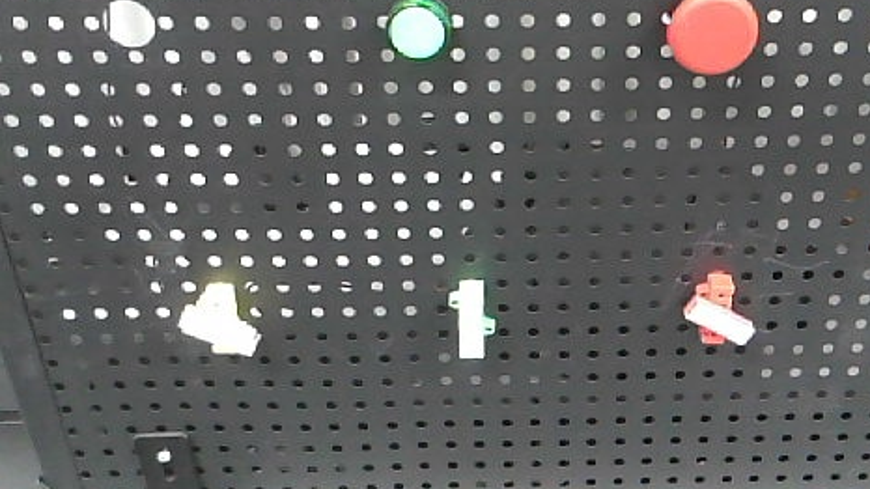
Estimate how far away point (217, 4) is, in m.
0.402
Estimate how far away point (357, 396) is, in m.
0.503
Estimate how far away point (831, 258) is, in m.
0.472
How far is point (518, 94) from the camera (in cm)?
42.6
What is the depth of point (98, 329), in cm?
48.0
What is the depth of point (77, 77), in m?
0.416
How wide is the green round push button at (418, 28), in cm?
2.8
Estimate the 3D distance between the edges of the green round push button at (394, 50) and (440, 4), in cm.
2.8
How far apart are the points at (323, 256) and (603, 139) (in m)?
0.152
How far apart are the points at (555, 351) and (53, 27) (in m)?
0.287
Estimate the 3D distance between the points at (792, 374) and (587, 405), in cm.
11.5
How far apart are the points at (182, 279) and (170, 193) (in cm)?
5.0
